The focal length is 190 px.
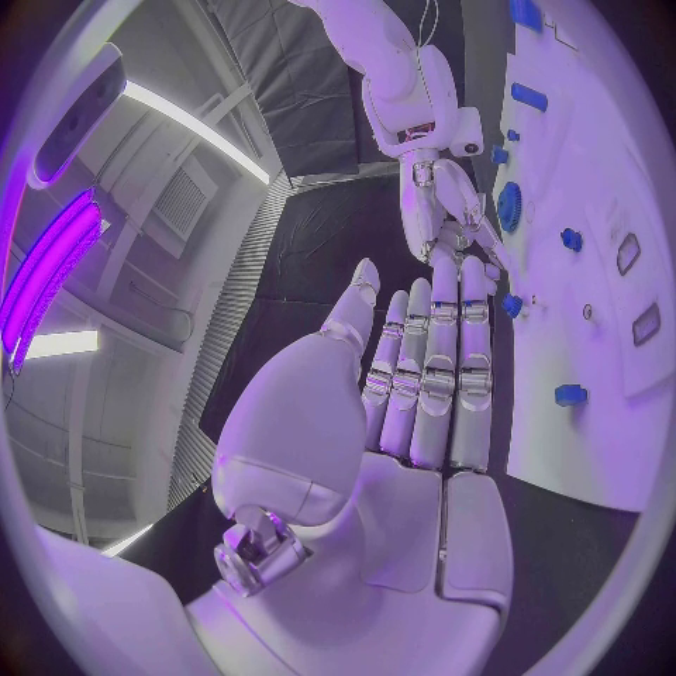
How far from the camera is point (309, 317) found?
2.955 feet

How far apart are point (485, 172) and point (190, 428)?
1.870 m

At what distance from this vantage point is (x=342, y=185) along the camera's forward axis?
1066 mm

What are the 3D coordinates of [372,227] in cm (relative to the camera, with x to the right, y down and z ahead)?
(15.3, -45.2, 88.8)

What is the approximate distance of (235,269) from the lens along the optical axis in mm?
1368

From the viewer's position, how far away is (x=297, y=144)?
0.977 metres

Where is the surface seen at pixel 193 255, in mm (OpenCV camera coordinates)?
(-1540, -699, 1556)

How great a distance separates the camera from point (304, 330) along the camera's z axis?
35.03 inches

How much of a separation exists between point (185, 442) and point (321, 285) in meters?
1.398

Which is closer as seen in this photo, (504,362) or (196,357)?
(504,362)

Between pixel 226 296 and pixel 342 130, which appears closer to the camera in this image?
pixel 342 130

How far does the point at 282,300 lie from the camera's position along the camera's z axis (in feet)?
3.271

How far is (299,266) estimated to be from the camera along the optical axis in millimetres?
1015

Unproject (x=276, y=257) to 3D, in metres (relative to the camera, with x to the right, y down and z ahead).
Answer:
(-0.412, -0.418, 1.120)

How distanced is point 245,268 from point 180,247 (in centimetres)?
99.1

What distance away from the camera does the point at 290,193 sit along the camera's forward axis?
130.6cm

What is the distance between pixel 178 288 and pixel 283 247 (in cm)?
135.8

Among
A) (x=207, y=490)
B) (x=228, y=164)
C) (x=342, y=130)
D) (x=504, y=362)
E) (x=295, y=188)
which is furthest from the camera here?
(x=228, y=164)

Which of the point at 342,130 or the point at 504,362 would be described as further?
the point at 342,130

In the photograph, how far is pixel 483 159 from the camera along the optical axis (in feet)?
0.961

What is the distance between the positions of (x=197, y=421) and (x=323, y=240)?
131.5 centimetres

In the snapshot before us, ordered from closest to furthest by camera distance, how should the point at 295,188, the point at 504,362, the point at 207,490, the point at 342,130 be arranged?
1. the point at 504,362
2. the point at 207,490
3. the point at 342,130
4. the point at 295,188

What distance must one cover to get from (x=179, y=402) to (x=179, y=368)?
274 mm
